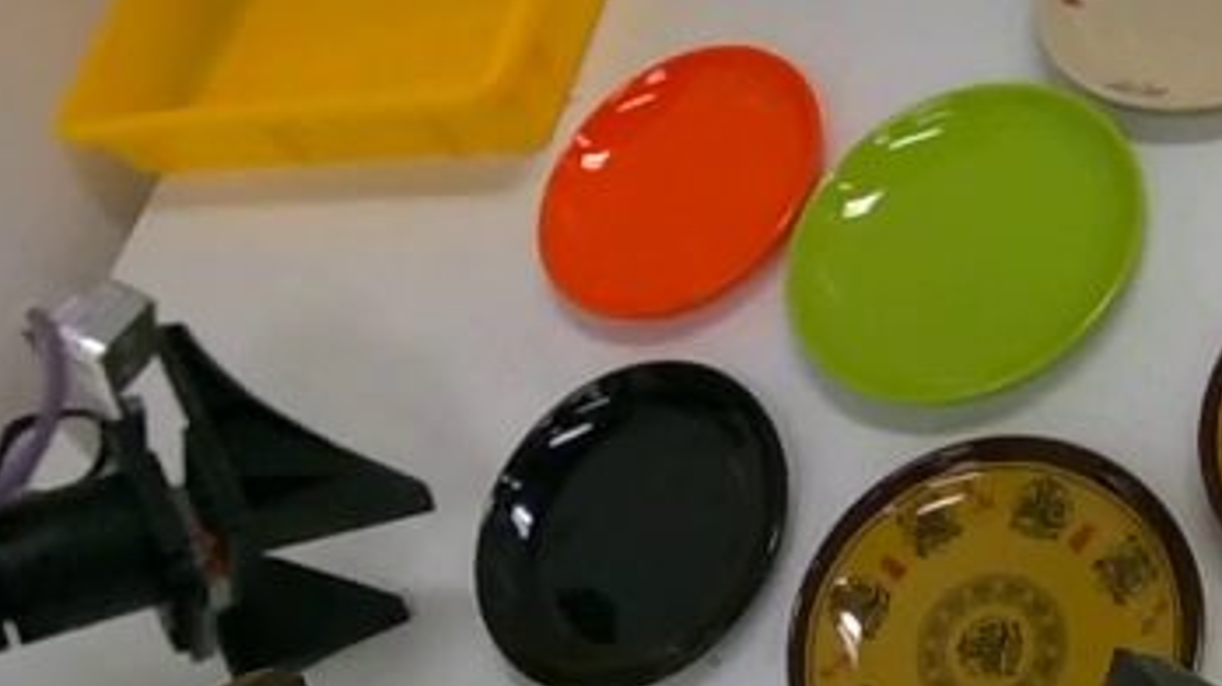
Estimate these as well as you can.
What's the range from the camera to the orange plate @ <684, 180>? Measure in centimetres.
~66 centimetres
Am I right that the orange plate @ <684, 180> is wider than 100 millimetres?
yes
